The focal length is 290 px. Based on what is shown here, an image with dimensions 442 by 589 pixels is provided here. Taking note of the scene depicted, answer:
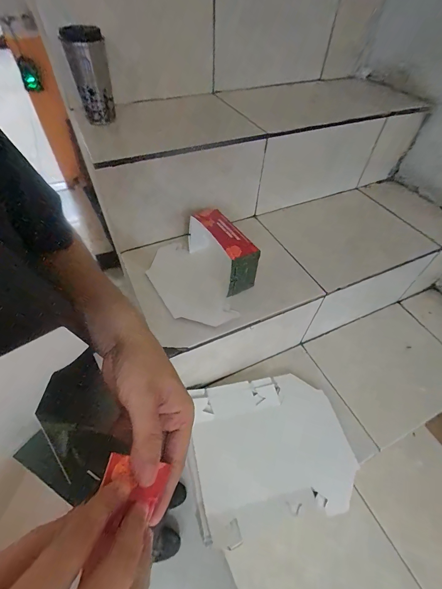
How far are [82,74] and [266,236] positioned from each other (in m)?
0.540

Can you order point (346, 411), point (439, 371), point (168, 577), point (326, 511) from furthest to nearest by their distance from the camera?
point (168, 577) > point (439, 371) > point (346, 411) > point (326, 511)

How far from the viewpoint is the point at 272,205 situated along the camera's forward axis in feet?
3.209

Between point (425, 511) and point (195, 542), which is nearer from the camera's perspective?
point (425, 511)

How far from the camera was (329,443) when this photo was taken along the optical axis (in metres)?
0.674

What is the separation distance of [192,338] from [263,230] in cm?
39.6

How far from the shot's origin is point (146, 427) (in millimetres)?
222

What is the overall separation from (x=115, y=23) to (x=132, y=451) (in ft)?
3.832

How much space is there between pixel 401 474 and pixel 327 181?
2.864 ft

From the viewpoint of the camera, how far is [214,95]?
834mm

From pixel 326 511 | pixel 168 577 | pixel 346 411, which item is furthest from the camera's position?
pixel 168 577

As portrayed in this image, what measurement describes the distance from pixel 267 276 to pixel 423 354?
553 millimetres

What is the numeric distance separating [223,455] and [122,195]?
0.628 metres

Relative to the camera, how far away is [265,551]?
0.740 meters

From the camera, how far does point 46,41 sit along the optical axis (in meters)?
0.886

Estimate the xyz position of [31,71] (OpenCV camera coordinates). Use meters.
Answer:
(-1.118, -1.317, 1.737)

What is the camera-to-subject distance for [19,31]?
1551 millimetres

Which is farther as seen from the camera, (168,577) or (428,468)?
(168,577)

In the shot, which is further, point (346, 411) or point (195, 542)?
point (195, 542)

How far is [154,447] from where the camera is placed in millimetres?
219

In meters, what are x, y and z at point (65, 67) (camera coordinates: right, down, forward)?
(-0.459, -0.668, 0.867)

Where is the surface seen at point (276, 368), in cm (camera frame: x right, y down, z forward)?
(14.9, 19.7, 78.6)

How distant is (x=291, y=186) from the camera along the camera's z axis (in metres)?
0.893
